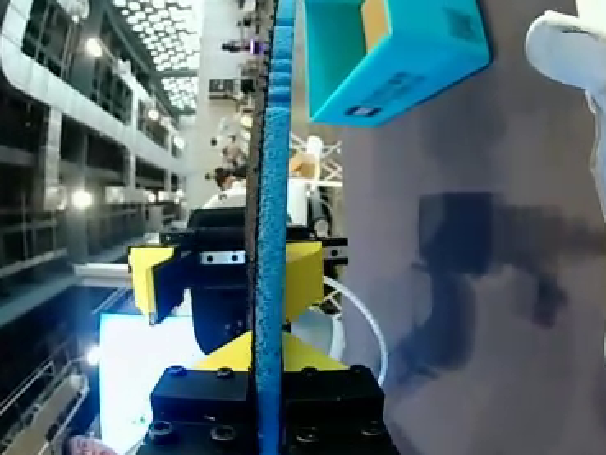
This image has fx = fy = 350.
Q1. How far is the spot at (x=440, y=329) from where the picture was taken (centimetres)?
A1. 47.5cm

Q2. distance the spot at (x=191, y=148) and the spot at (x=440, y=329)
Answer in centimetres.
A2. 707.1cm

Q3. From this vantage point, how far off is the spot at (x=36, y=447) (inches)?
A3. 146.8in

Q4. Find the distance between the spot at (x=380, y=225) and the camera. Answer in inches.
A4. 27.2in

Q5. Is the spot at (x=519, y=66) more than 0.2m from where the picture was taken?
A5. yes

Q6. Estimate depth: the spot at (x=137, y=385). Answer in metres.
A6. 1.588m

